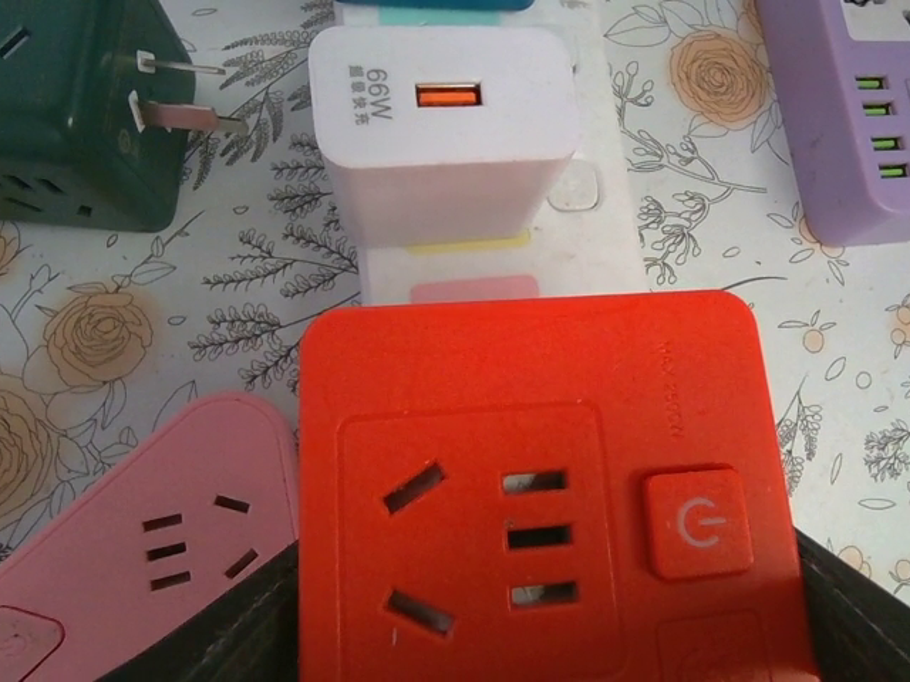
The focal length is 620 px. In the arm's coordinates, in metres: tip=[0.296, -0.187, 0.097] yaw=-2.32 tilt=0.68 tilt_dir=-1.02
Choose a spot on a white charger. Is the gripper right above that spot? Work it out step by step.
White charger: at (445, 100)
Where the gripper would land: (550, 561)
Error right in the picture ≈ -0.018 m
Error up in the picture ≈ 0.084 m
Picture right, in the arm's axes = (cos(yaw), sin(yaw)) = (cos(-2.32), sin(-2.32)) = (-0.681, -0.732)
Picture up, in the arm's axes = (-sin(yaw), cos(yaw)) = (0.732, -0.681)
Move = error right × picture right + error up × picture up = -0.018 × (-0.681, -0.732) + 0.084 × (0.732, -0.681) = (0.074, -0.044) m
Goal = tip + move = (0.296, -0.187) + (0.074, -0.044) = (0.370, -0.231) m
Distance to move = √(0.074² + (-0.044)²) = 0.086 m
Lined up (within 0.02 m)? 0.086 ≥ 0.02, so no
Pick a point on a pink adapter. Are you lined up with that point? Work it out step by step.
Pink adapter: at (178, 524)
Where the gripper would land: (550, 561)
Error right in the picture ≈ -0.073 m
Error up in the picture ≈ 0.003 m
Picture right, in the arm's axes = (cos(yaw), sin(yaw)) = (cos(-2.32), sin(-2.32)) = (-0.681, -0.732)
Picture up, in the arm's axes = (-sin(yaw), cos(yaw)) = (0.732, -0.681)
Move = error right × picture right + error up × picture up = -0.073 × (-0.681, -0.732) + 0.003 × (0.732, -0.681) = (0.052, 0.051) m
Goal = tip + move = (0.296, -0.187) + (0.052, 0.051) = (0.348, -0.136) m
Distance to move = √(0.052² + 0.051²) = 0.073 m
Lined up (within 0.02 m)? 0.073 ≥ 0.02, so no
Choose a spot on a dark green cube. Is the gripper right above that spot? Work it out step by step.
Dark green cube: at (44, 155)
Where the gripper would land: (550, 561)
Error right in the picture ≈ -0.102 m
Error up in the picture ≈ 0.080 m
Picture right, in the arm's axes = (cos(yaw), sin(yaw)) = (cos(-2.32), sin(-2.32)) = (-0.681, -0.732)
Picture up, in the arm's axes = (-sin(yaw), cos(yaw)) = (0.732, -0.681)
Move = error right × picture right + error up × picture up = -0.102 × (-0.681, -0.732) + 0.080 × (0.732, -0.681) = (0.128, 0.020) m
Goal = tip + move = (0.296, -0.187) + (0.128, 0.020) = (0.424, -0.167) m
Distance to move = √(0.128² + 0.020²) = 0.130 m
Lined up (within 0.02 m)? 0.130 ≥ 0.02, so no
